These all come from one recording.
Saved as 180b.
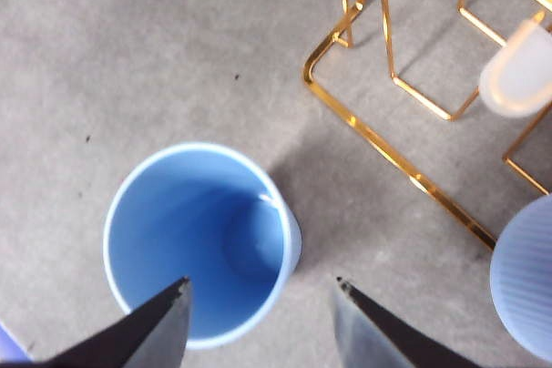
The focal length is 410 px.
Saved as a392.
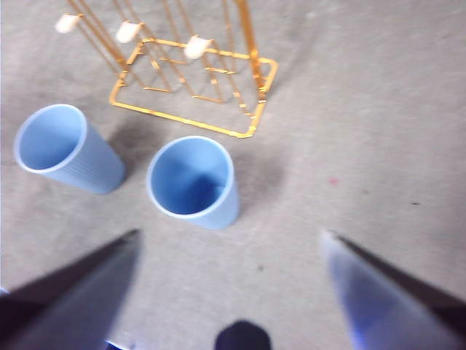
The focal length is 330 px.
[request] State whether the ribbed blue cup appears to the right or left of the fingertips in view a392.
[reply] left
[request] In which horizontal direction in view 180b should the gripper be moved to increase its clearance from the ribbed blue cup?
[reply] left
